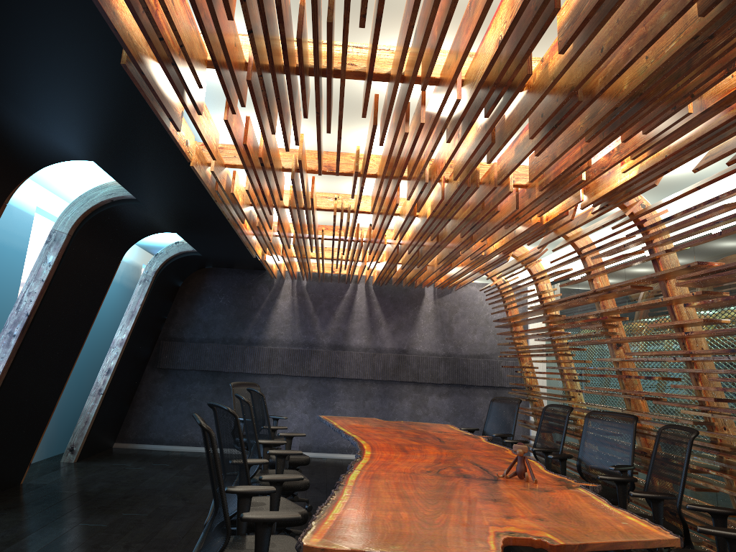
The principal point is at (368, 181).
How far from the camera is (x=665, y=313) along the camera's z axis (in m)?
7.29

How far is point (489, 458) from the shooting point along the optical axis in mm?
5387

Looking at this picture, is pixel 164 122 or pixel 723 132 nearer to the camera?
pixel 723 132

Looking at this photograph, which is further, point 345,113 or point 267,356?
point 267,356

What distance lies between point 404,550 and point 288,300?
349 inches

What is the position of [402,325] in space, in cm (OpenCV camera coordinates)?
(61, 256, 1124)

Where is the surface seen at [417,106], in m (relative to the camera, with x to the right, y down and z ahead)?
(0.31, -0.47, 3.90)

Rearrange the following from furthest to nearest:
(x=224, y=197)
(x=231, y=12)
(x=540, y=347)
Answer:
(x=540, y=347) > (x=224, y=197) > (x=231, y=12)

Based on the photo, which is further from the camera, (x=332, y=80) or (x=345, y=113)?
(x=345, y=113)

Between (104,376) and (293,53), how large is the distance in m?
7.66

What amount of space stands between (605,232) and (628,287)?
11.4 feet

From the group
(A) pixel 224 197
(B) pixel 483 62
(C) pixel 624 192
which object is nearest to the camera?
(B) pixel 483 62

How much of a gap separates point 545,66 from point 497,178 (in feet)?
5.62

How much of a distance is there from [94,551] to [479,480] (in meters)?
3.13

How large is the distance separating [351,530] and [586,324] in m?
4.64

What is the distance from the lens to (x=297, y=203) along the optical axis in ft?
19.1

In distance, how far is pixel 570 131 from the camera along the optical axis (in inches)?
156

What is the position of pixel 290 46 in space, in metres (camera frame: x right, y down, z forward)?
(-0.38, -0.66, 3.07)

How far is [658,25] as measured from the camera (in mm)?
2635

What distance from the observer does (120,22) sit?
287 centimetres

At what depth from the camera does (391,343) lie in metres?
11.1

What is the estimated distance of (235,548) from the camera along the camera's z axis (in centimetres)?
329

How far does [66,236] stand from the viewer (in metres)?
6.41
